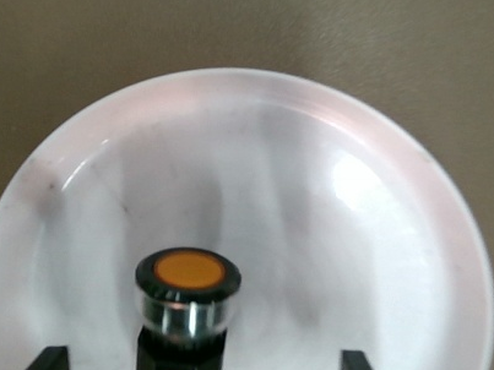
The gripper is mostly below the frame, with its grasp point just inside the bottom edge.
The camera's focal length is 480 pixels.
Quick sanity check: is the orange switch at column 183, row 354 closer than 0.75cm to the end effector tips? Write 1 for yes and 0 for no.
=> 0
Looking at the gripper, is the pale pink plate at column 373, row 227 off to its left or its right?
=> right
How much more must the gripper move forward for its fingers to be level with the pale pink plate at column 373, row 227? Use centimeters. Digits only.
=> 0.8
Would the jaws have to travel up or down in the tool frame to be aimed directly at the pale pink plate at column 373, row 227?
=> up
